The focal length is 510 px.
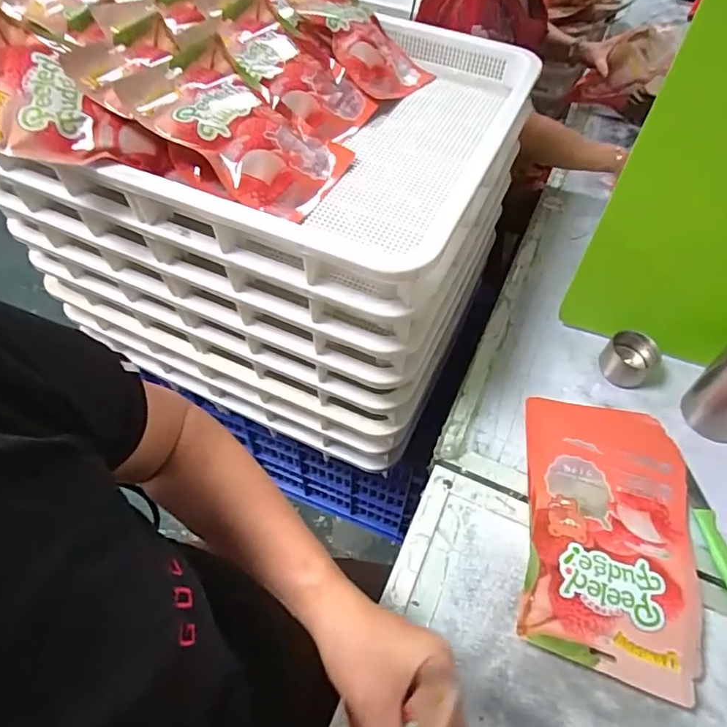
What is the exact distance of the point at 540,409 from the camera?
2.072ft

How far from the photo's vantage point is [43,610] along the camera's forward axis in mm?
241

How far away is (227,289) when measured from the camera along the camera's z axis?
578mm

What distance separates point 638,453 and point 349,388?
35.3cm

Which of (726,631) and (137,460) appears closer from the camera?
(137,460)

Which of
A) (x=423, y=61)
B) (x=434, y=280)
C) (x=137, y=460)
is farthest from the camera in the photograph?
(x=423, y=61)

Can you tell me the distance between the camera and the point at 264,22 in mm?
604

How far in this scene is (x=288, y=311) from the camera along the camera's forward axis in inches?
22.07

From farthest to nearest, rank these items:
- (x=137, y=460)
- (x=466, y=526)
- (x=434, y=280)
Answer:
(x=466, y=526) → (x=434, y=280) → (x=137, y=460)

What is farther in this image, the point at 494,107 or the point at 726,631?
the point at 494,107

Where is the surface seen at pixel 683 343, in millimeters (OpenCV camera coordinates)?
(430, -28, 661)

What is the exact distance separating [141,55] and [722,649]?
84.3 cm

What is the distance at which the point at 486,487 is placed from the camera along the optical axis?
587 millimetres

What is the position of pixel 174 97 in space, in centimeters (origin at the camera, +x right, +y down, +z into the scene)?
(-19.4, -27.4, 50.7)

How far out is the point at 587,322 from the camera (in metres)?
0.703

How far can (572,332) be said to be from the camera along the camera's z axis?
71.3 cm

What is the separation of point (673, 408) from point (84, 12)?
2.801ft

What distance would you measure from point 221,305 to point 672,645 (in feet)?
1.918

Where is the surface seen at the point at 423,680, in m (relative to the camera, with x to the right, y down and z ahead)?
(0.039, 0.201, 0.341)

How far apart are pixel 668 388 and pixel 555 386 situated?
0.491 feet

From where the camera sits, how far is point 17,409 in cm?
24.9

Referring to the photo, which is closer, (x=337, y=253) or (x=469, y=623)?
(x=337, y=253)

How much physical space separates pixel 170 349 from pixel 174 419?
1.186 feet
